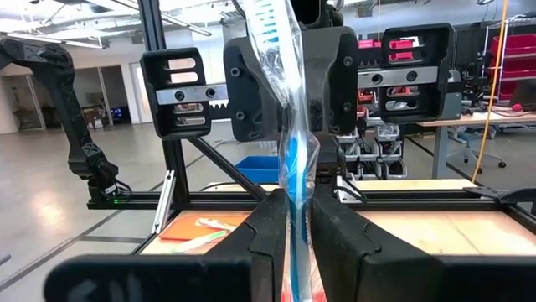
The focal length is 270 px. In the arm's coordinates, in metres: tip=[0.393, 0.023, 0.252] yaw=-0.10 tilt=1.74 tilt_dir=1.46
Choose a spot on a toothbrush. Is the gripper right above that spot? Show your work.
Toothbrush: pixel (286, 76)
Where the gripper would land: (295, 198)
Gap right in the image ≈ -0.001 m
Gap up in the image ≈ 0.004 m
Image right, in the arm's axes = (cos(yaw), sin(yaw)) = (cos(-0.10), sin(-0.10)) = (0.995, -0.100)
Image up, in the arm's axes = (-sin(yaw), cos(yaw)) = (0.100, 0.995)
Move = gap right × image right + gap up × image up = -0.001 × (0.995, -0.100) + 0.004 × (0.100, 0.995) = (-0.001, 0.004) m
New position = tip + move = (0.393, 0.023) + (-0.001, 0.004) = (0.392, 0.027) m
Length of the move = √((-0.001)² + 0.004²) = 0.004 m
Lined up (within 0.02 m)? 0.004 < 0.02, so yes
